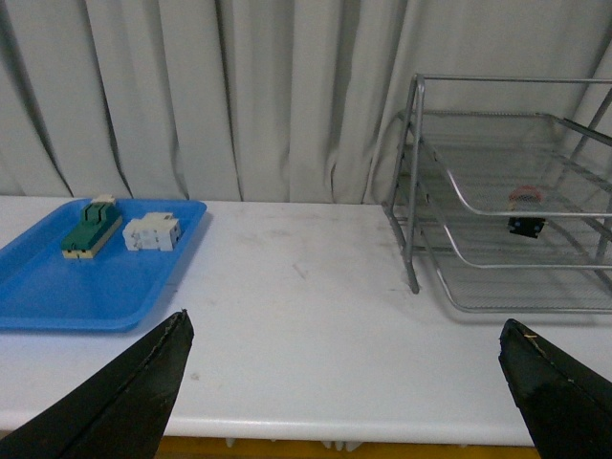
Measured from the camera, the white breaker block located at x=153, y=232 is 0.590 m away.
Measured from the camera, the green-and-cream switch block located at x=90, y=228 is 0.603 m away.
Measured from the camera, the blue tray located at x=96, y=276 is 0.543 m away.
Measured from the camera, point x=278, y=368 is 0.408 m away.
